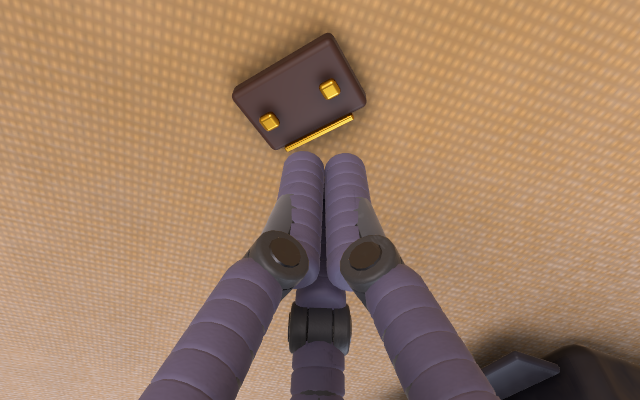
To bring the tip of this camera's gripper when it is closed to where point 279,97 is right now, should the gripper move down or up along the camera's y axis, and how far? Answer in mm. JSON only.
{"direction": "up", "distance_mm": 44}

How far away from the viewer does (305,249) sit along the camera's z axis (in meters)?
0.096

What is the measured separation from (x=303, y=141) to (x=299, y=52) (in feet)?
0.133

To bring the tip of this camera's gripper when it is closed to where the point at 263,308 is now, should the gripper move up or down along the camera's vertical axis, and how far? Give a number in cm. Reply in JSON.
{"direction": "down", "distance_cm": 2.3}

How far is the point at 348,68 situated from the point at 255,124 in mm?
50

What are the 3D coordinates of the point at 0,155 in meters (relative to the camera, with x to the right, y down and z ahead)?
(-0.173, -0.024, 0.215)

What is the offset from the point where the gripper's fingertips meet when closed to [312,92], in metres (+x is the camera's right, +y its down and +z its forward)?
(-0.004, -0.046, 0.046)

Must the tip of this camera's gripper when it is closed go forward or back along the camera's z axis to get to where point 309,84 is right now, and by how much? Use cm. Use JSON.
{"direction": "forward", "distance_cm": 4.3}

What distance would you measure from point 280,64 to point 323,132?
0.117ft

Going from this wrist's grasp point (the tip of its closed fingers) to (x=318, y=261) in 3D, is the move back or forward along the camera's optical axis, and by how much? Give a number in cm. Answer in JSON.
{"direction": "back", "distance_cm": 3.1}

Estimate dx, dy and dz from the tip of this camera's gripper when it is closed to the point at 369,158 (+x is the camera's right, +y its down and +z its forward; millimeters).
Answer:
(25, -21, 83)

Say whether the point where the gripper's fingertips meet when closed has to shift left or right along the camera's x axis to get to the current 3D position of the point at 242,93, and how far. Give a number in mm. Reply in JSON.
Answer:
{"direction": "left", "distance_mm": 36}

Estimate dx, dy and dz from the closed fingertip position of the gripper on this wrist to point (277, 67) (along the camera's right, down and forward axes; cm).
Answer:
(-1.9, -5.5, 4.0)

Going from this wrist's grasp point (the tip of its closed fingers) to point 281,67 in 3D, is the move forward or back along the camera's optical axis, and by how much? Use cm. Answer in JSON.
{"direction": "forward", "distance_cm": 3.9}

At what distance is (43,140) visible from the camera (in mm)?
208

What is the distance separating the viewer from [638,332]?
1.080 feet

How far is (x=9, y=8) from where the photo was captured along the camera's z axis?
0.538 feet

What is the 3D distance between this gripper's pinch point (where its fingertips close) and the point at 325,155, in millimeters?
85

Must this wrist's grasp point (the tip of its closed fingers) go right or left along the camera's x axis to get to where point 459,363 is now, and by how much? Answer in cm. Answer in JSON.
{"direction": "right", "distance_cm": 2.2}

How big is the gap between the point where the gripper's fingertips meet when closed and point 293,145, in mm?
66
